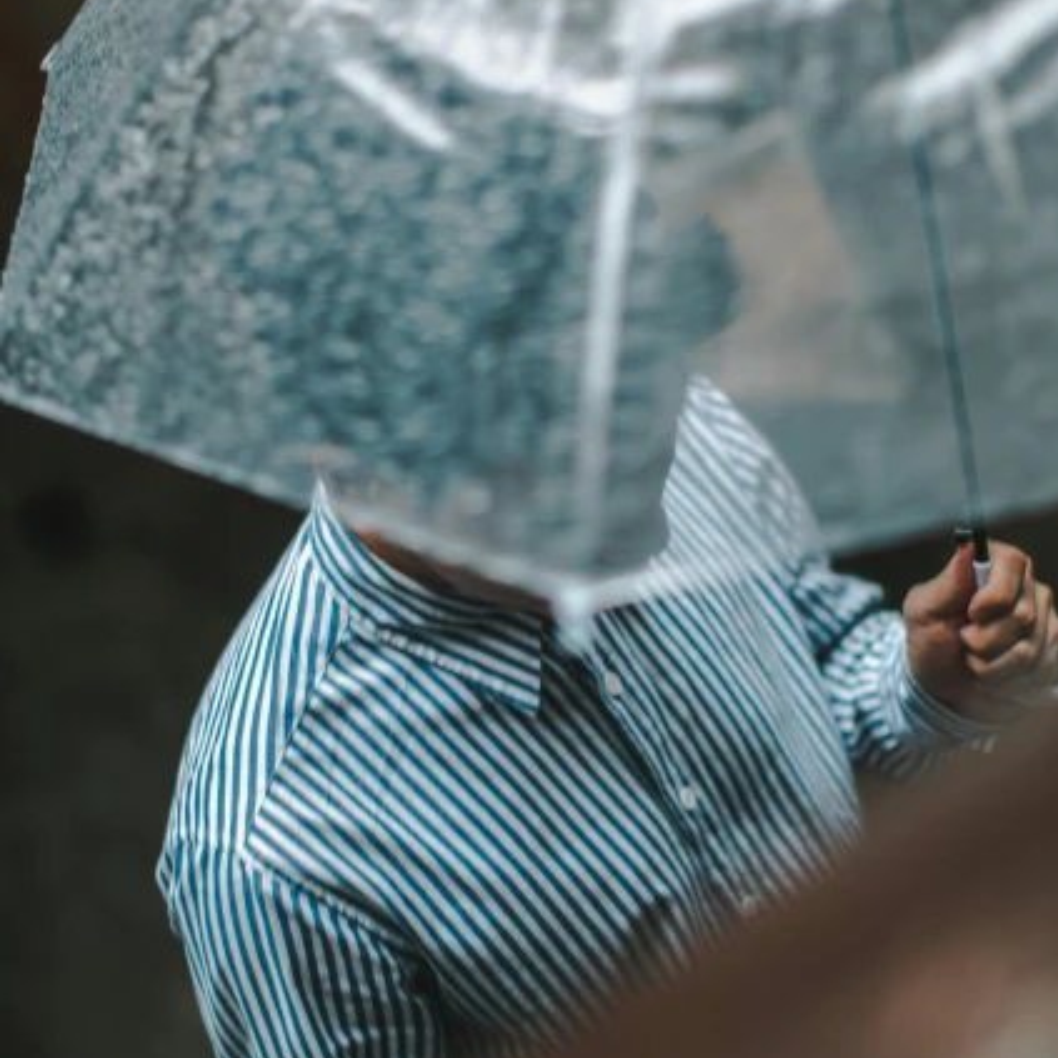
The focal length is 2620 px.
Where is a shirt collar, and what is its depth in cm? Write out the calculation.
Location: (433, 616)
Endpoints: (308, 539), (539, 681)
Size in pixels = √((539 - 308)² + (681 - 539)²) = 271 px
Physical size ≈ 16.7 cm
Depth = focal length · physical size / size in pixels = 2620 · 16.7 / 271 = 161.5 cm
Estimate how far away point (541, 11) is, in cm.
120.3
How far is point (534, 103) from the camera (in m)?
1.205
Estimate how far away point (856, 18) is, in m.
1.181
